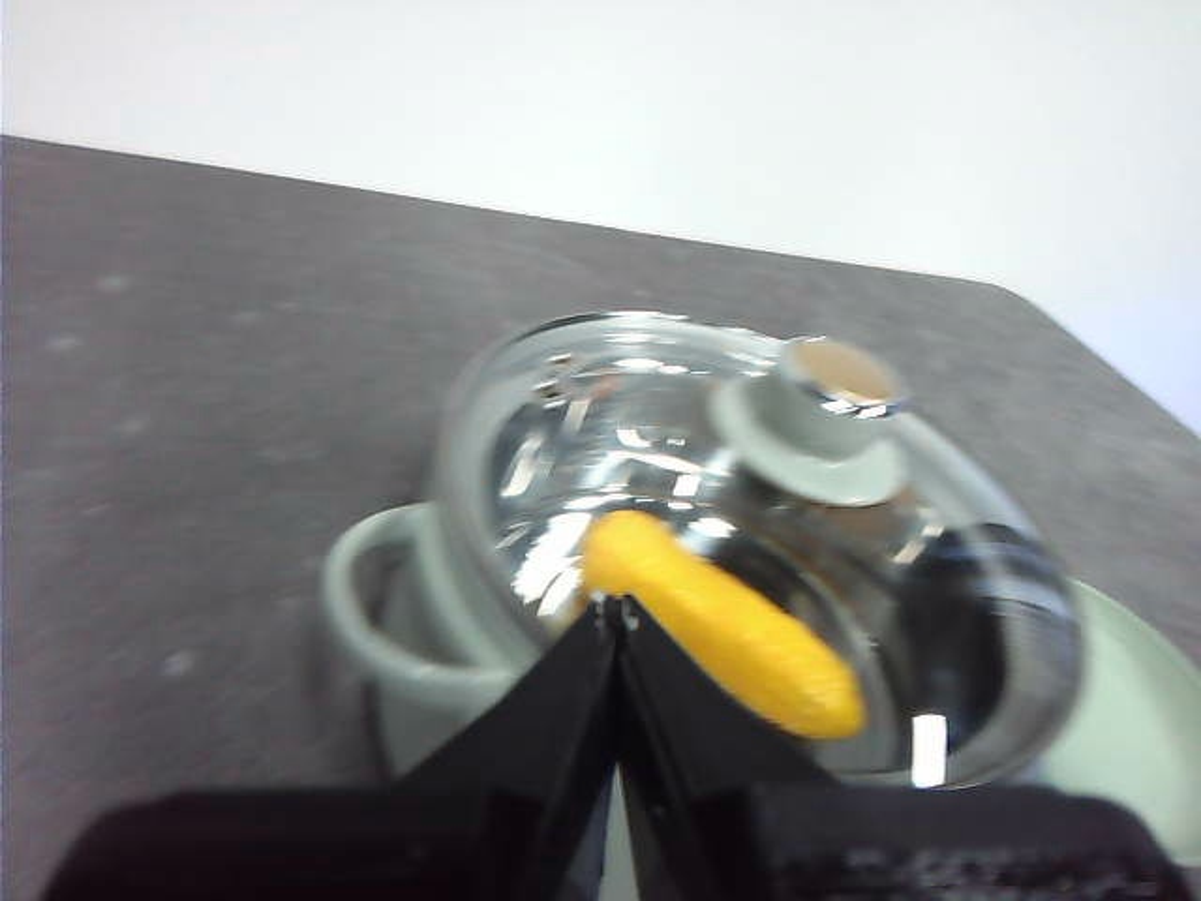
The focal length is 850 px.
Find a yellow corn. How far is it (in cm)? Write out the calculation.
Position in the image: (723, 626)
Edges: (588, 531), (861, 727)
Size in pixels = sqrt((861 - 588)**2 + (727 - 531)**2) = 336 px
Actual size ~ 13.1 cm
Distance = focal length * actual size / size in pixels = 850 * 13.1 / 336 = 33.1 cm
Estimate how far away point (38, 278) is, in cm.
51.5
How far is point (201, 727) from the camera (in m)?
0.33
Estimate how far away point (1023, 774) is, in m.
0.27
